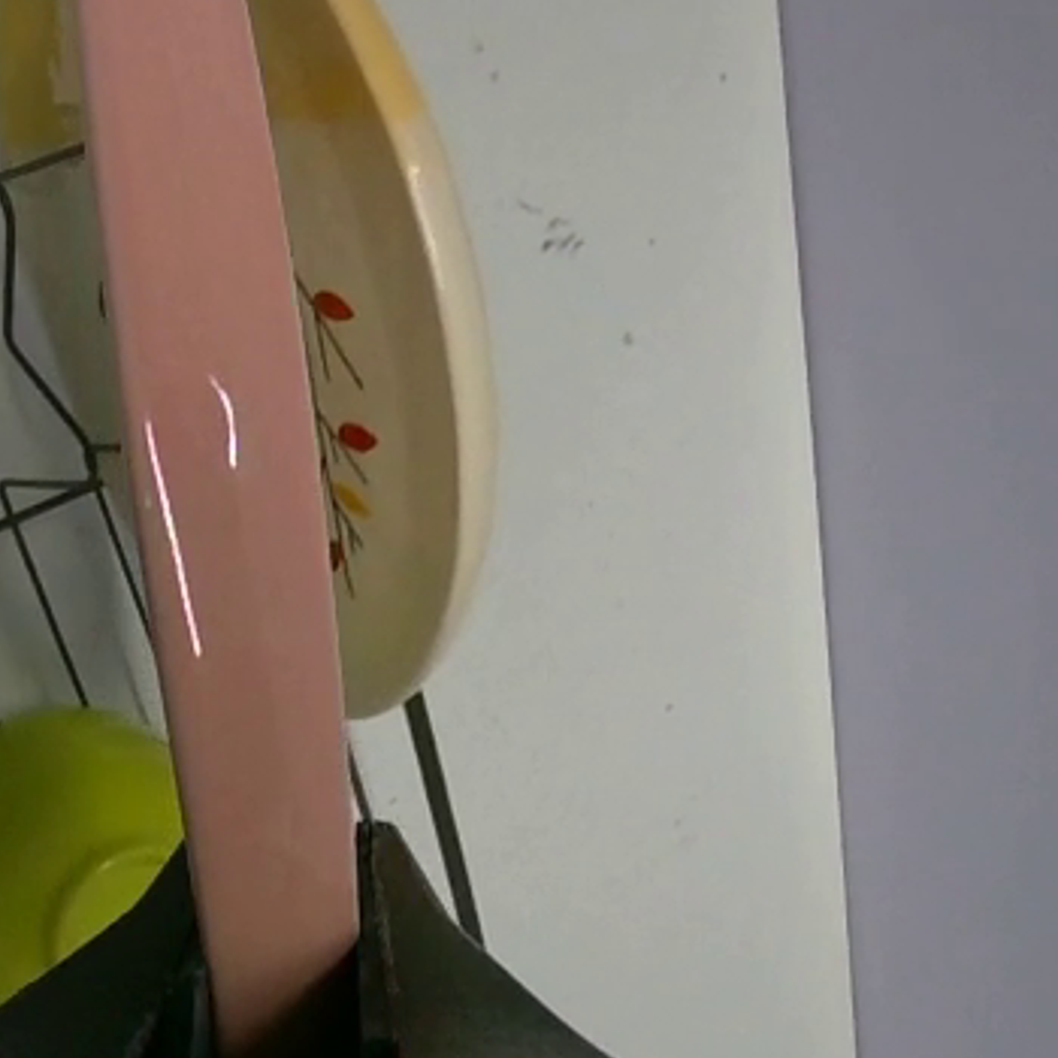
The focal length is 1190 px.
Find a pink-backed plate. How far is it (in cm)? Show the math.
Position in the image: (219, 542)
Edges: (145, 578), (328, 554)
Apparent span = sqrt((328 - 145)**2 + (578 - 554)**2) = 185 px
Actual span ~ 1.5 cm
Depth = focal length * actual span / apparent span = 1190 * 1.5 / 185 = 9.6 cm
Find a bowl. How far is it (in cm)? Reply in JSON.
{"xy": [28, 841], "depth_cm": 34.3}
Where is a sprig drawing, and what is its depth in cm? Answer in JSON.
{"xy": [358, 436], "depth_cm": 25.3}
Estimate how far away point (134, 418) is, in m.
0.091
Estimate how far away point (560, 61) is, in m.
0.496
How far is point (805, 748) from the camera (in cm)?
71.4
